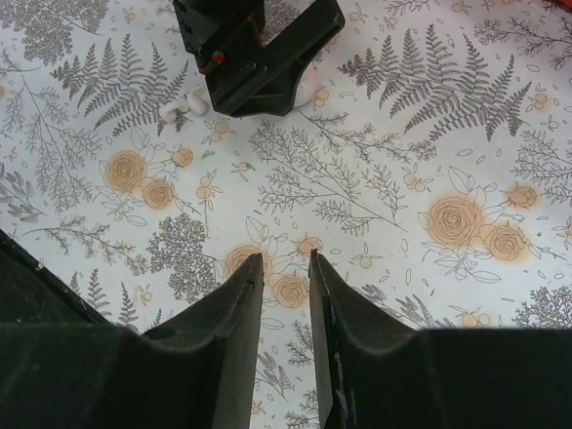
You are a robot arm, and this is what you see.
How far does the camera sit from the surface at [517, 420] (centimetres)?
About 3 cm.
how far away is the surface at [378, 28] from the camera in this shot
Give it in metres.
Close to 0.34 m.
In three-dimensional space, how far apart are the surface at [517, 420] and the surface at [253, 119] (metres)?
Roughly 0.33 m in a straight line.
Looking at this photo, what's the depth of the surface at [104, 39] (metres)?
Looks like 0.38 m.
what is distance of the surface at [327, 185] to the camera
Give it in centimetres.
32 cm from the camera.
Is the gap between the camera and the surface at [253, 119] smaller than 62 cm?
Yes.
